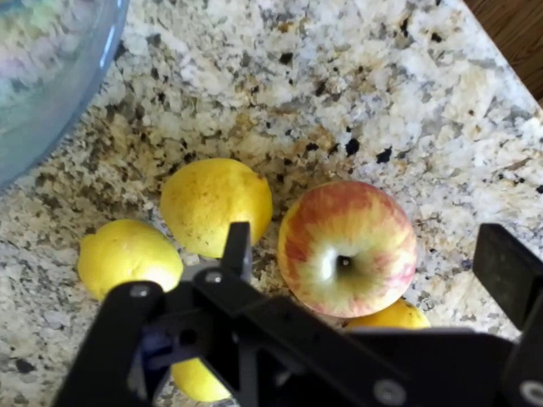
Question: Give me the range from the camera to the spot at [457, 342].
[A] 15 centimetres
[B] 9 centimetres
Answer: B

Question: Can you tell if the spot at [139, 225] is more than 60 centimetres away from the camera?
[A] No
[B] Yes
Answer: A

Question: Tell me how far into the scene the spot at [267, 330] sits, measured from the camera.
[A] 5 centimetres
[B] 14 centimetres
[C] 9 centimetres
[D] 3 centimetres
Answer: C

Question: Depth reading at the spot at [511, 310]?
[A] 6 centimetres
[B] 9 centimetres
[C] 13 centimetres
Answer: C

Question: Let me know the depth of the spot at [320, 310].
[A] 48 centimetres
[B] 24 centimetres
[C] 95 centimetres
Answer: B

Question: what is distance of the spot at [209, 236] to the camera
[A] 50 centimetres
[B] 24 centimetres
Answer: B

